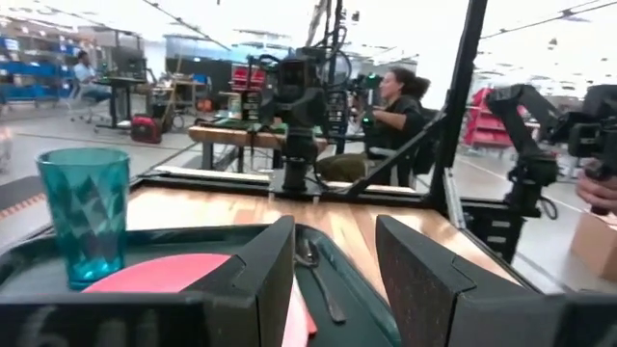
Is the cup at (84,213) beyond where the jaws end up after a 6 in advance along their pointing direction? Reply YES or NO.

YES

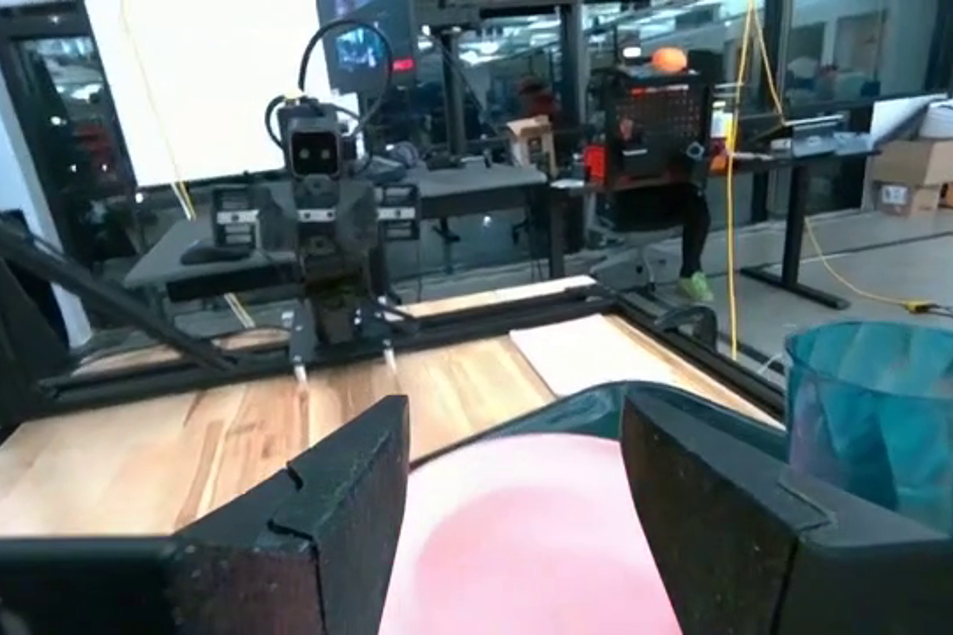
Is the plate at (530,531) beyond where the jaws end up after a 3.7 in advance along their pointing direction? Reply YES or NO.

YES

